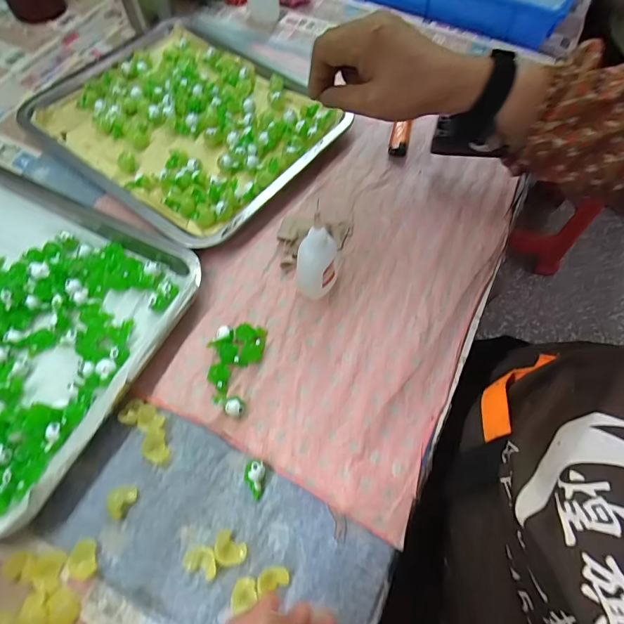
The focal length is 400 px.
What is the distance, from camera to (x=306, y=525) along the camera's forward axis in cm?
28.7

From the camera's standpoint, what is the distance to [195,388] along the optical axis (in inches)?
12.97

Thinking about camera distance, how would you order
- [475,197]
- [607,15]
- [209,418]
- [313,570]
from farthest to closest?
[607,15] > [475,197] > [209,418] > [313,570]

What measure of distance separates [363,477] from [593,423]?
0.156 m

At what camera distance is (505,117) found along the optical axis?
0.336m

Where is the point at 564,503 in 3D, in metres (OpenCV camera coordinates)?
(0.152, 0.115, 0.240)

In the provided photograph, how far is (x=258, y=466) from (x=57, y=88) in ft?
1.621

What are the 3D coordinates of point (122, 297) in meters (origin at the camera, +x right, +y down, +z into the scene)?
(-0.173, -0.013, 0.365)

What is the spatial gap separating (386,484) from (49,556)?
241 millimetres

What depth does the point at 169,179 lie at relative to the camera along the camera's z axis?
416 millimetres

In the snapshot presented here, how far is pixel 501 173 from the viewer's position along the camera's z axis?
43.4cm

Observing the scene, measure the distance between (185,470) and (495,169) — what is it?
0.421 metres

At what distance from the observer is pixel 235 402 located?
1.026ft

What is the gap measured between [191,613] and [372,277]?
0.296 metres

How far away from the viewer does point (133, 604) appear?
0.870 ft

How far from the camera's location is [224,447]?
309mm

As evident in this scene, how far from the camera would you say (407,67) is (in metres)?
0.321

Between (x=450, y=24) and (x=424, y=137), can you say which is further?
(x=450, y=24)

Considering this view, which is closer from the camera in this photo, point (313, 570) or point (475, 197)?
point (313, 570)

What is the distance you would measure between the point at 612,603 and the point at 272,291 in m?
0.309

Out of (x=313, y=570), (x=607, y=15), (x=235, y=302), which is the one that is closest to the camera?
(x=313, y=570)

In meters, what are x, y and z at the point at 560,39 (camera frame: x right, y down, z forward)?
(0.367, -0.404, 0.591)

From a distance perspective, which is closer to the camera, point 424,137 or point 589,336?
point 424,137
